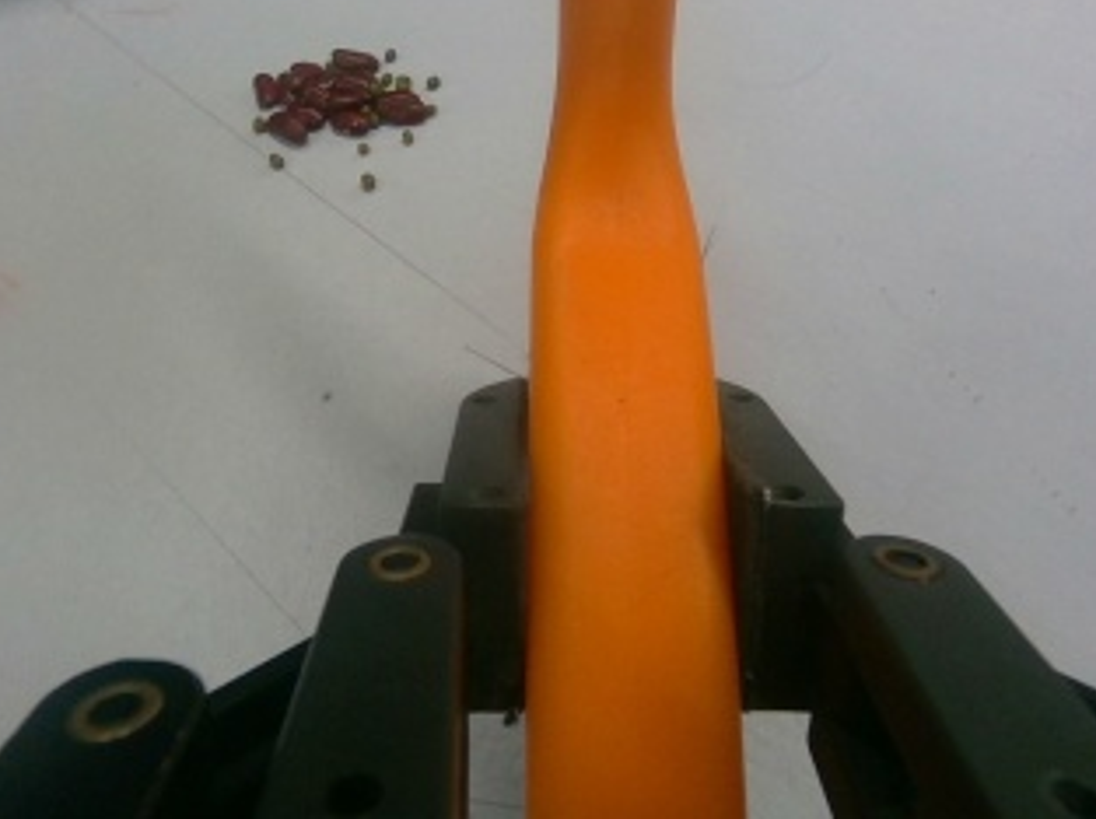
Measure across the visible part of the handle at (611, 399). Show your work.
Real size ≈ 2.2 cm
Edge pixels: (531, 402), (716, 396)
Size in pixels = √((716 - 531)² + (402 - 396)²) = 185 px
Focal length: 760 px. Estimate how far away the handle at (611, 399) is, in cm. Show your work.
Distance = focal length × real size / size in pixels = 760 × 2.2 / 185 = 9.0 cm
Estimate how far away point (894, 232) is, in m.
0.238
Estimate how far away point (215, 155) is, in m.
0.258
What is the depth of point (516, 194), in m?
0.248
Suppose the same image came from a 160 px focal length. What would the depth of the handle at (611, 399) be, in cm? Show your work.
Distance = focal length × real size / size in pixels = 160 × 2.2 / 185 = 1.9 cm
